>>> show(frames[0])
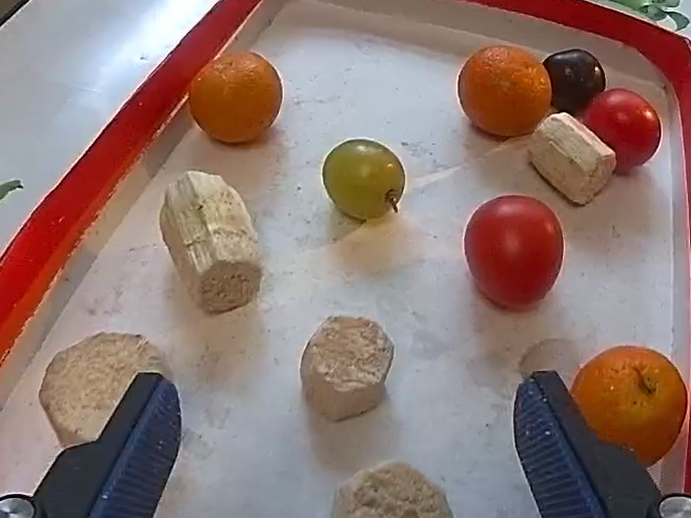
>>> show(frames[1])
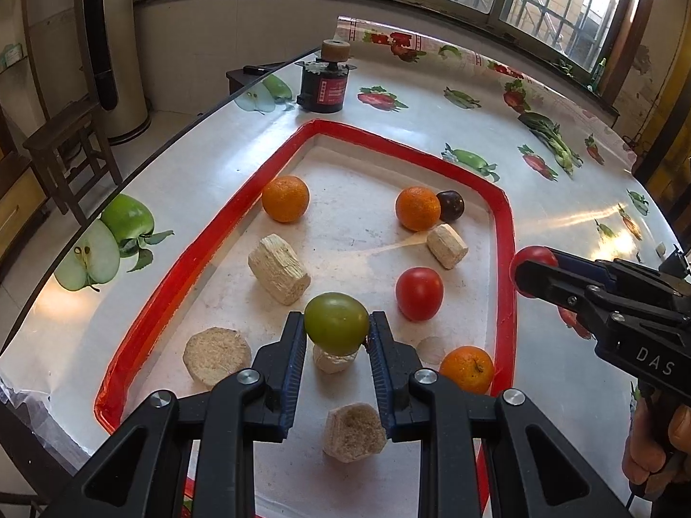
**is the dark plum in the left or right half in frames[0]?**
right

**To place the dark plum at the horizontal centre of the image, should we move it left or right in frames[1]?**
left

